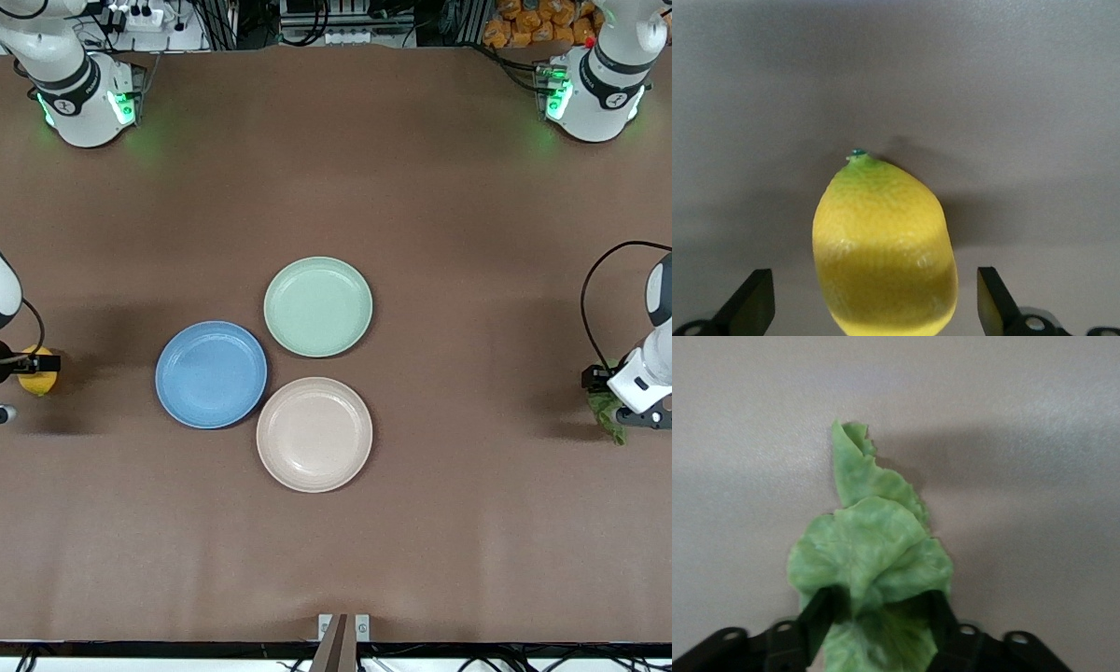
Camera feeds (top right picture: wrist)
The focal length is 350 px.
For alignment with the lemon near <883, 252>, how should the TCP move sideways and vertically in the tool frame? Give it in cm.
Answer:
right by 0.5 cm, then up by 2.3 cm
